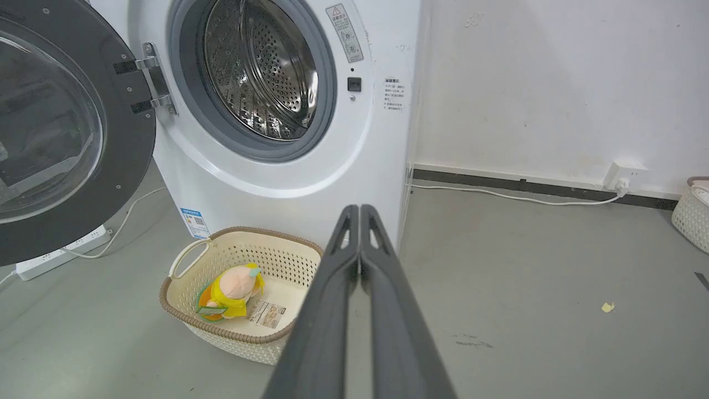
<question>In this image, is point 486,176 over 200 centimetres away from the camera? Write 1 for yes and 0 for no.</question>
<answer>0</answer>
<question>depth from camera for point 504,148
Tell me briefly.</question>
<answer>The camera is 94.2 centimetres from point 504,148.</answer>
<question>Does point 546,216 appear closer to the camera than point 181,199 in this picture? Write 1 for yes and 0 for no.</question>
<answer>0</answer>
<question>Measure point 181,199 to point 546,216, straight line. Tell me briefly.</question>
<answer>They're about 112.1 centimetres apart.</answer>
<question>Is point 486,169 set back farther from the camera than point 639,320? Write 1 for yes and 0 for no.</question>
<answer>1</answer>
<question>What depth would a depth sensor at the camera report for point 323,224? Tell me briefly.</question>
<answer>61.8 centimetres or so.</answer>
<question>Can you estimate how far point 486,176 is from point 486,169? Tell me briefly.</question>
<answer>~2.6 centimetres</answer>
